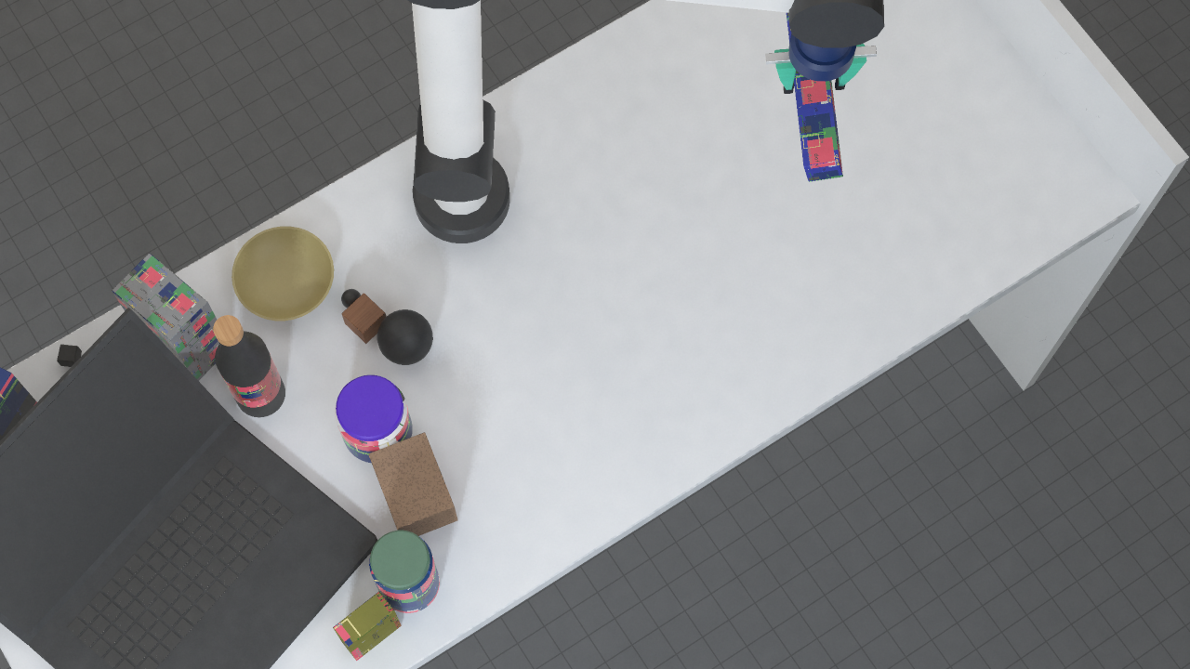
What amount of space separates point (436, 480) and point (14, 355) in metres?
1.165

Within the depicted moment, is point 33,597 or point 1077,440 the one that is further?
point 1077,440

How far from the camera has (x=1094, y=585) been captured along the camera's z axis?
9.819ft

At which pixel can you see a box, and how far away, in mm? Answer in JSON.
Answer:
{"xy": [367, 625], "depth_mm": 2151}

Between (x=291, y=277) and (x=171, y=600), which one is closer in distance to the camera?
(x=171, y=600)

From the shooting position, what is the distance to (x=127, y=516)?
225.3 centimetres

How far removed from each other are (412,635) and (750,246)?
0.630 meters

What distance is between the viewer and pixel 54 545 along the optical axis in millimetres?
2198

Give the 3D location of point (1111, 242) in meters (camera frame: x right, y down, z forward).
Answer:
(0.678, -0.121, 2.550)

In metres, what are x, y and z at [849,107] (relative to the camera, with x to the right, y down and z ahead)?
(0.323, -0.289, 2.467)

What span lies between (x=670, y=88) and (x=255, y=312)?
0.597 metres

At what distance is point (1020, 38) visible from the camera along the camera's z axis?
246.9cm

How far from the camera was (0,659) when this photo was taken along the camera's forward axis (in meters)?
2.948

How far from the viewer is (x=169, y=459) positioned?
2.266 m

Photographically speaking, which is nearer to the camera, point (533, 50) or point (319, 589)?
point (319, 589)

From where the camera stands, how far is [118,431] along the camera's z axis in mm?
2206

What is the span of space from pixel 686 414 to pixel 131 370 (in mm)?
649

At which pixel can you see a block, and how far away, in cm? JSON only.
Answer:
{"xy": [363, 318], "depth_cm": 232.8}

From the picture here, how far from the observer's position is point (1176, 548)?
3013 mm
